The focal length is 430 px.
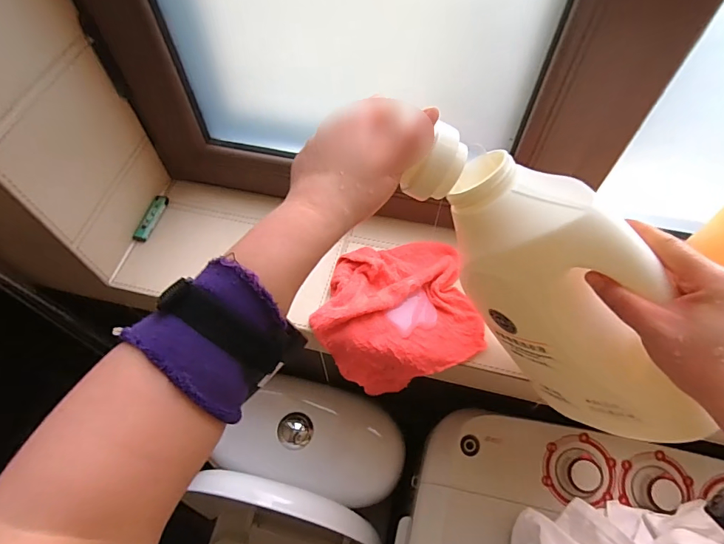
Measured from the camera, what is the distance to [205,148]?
0.63m

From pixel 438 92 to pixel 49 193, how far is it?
0.56 meters

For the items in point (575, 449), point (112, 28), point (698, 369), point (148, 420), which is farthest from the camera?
point (575, 449)

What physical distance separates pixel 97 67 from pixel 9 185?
18.3cm

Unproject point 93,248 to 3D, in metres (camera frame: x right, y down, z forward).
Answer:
(-0.352, -0.030, 0.567)

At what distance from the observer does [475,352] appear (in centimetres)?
53.7

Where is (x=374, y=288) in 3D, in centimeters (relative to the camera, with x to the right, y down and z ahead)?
(1.6, 2.2, 57.9)

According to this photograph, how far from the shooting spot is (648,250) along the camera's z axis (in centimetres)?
30.1

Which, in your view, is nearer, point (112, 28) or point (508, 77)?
point (112, 28)

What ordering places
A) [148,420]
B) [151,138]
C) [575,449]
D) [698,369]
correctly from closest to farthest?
1. [148,420]
2. [698,369]
3. [575,449]
4. [151,138]

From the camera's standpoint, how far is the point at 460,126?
2.428 feet

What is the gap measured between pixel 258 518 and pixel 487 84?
94.7 cm

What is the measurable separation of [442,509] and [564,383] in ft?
0.88

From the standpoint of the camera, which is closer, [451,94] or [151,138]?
[151,138]

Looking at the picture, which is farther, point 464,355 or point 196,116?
point 196,116

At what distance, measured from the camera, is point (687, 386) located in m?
0.29

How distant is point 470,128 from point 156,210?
524 mm

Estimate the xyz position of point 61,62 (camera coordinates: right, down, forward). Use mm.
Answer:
(-326, -227, 470)

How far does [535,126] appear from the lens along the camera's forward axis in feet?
1.53

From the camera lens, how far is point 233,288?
0.842ft

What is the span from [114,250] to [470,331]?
0.50m

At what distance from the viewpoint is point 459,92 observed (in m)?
0.71

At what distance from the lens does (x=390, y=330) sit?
1.793ft
